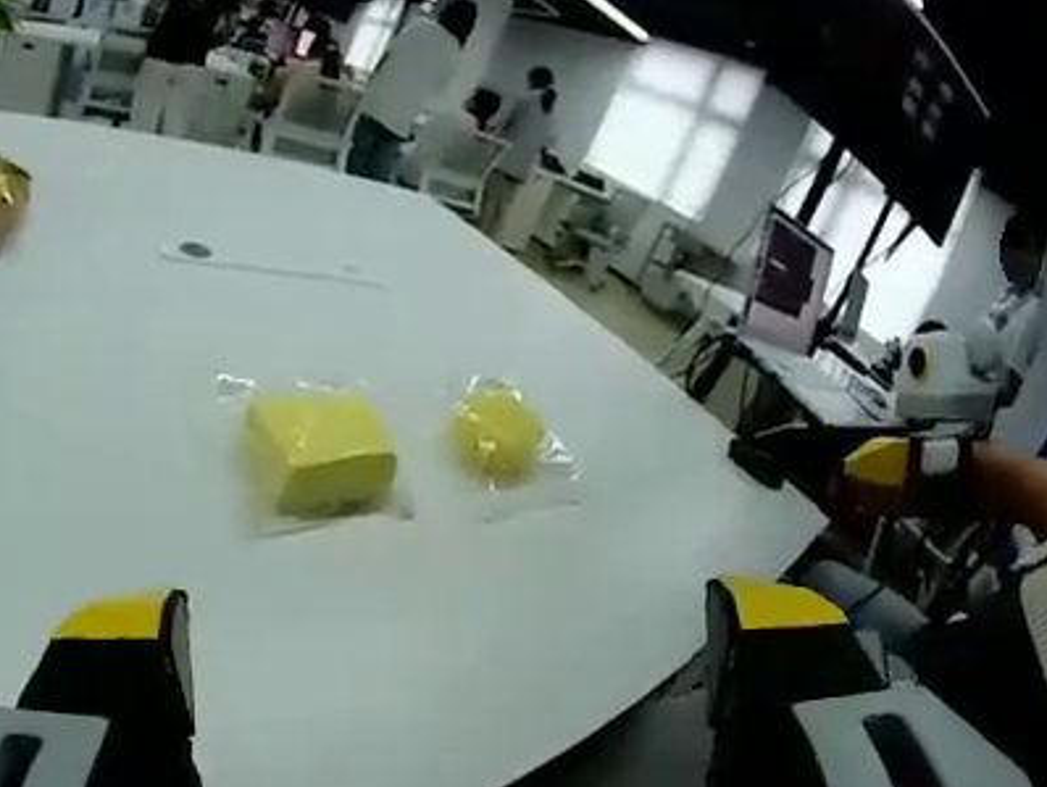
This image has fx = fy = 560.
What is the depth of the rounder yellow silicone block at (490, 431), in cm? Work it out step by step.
Physical size ~ 8.1 cm
Edge pixels: (451, 431), (543, 431)
Size in pixels = 543 - 451 = 92 px
Distance from the camera = focal length * physical size / size in pixels = 560 * 8.1 / 92 = 49.3 cm
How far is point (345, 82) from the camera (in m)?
2.74
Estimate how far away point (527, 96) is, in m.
3.56
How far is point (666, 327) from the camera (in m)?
4.55
